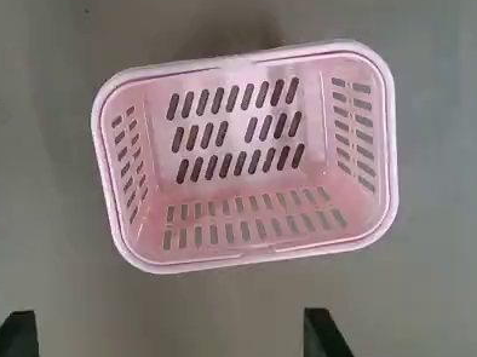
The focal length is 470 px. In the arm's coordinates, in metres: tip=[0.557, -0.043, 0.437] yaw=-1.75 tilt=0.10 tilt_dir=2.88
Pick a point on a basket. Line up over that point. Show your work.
Basket: pixel (246, 157)
Going straight down, the gripper lands at: (197, 116)
Offset right in the image ≈ 0.061 m
Offset up in the image ≈ -0.053 m
Image right, in the arm's axes = (cos(yaw), sin(yaw)) = (cos(-1.75), sin(-1.75)) = (-0.178, -0.984)
Image up, in the arm's axes = (-sin(yaw), cos(yaw)) = (0.984, -0.178)
Move = offset right · image right + offset up · image up = 0.061 · (-0.178, -0.984) + (-0.053) · (0.984, -0.178) = (-0.063, -0.051) m
Goal = tip + move = (0.557, -0.043) + (-0.063, -0.051) = (0.494, -0.094) m
Length of the move = √((-0.063)² + (-0.051)²) = 0.081 m
Lined up to begin with (within 0.02 m)? 0.081 ≥ 0.02, so no
